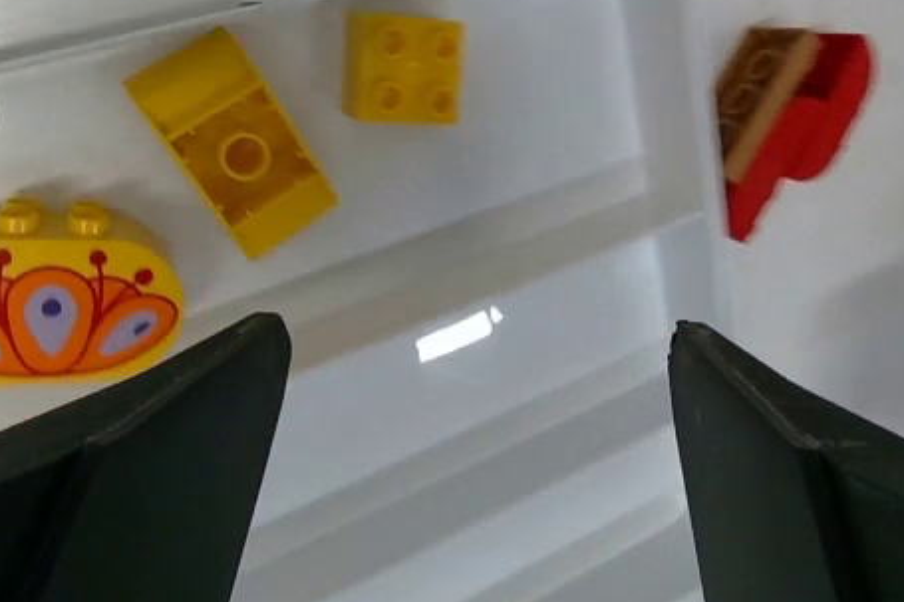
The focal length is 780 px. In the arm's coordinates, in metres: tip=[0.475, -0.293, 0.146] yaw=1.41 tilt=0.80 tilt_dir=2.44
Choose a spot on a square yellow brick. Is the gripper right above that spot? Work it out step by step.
Square yellow brick: at (402, 56)
Spot straight below the gripper: (316, 228)
Gap right in the image ≈ 0.023 m
Gap up in the image ≈ 0.053 m
Image right, in the arm's axes = (cos(yaw), sin(yaw)) = (cos(1.41), sin(1.41)) = (0.160, 0.987)
Image up, in the arm's axes = (-sin(yaw), cos(yaw)) = (-0.987, 0.160)
Move = gap right × image right + gap up × image up = 0.023 × (0.160, 0.987) + 0.053 × (-0.987, 0.160) = (-0.049, 0.031) m
Goal = tip + move = (0.475, -0.293) + (-0.049, 0.031) = (0.426, -0.262) m
Length of the move = √((-0.049)² + 0.031²) = 0.058 m
Lined up (within 0.02 m)? 0.058 ≥ 0.02, so no
